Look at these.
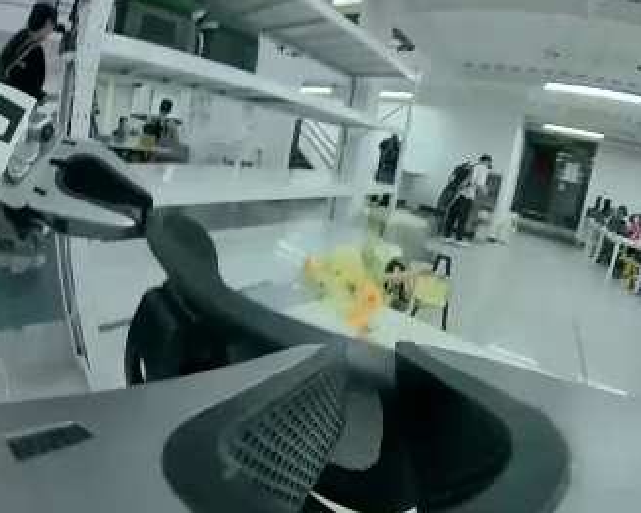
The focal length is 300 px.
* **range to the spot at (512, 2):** 162 centimetres
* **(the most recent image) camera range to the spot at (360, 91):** 223 centimetres
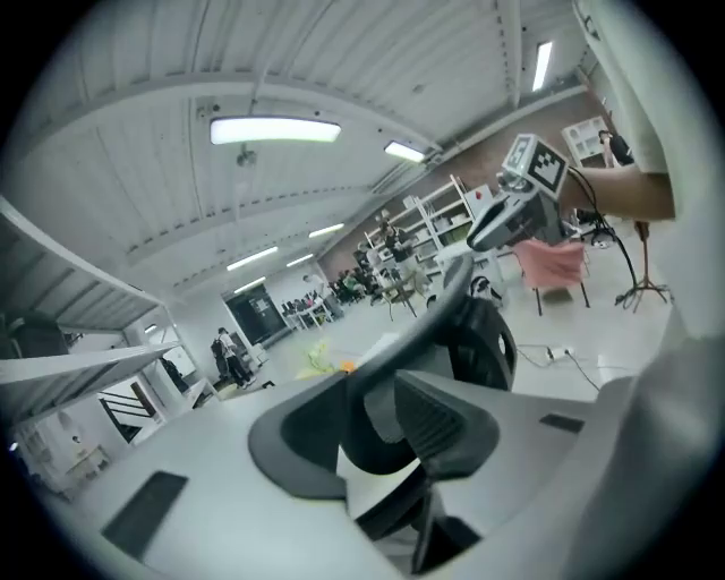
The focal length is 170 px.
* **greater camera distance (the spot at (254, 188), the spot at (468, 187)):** the spot at (468, 187)
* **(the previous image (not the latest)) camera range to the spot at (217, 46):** 95 centimetres
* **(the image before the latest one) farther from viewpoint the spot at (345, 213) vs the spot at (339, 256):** the spot at (345, 213)
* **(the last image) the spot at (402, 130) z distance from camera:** 202 centimetres
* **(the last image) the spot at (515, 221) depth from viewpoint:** 19 centimetres
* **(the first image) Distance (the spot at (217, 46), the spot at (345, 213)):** 185 centimetres
